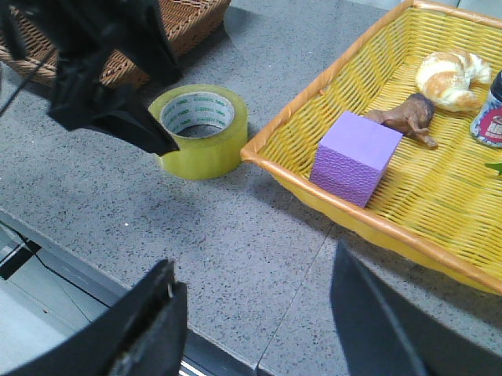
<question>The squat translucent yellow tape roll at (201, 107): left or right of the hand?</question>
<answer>Left!</answer>
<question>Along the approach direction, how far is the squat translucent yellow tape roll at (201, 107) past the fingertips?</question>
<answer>36.7cm or so.</answer>
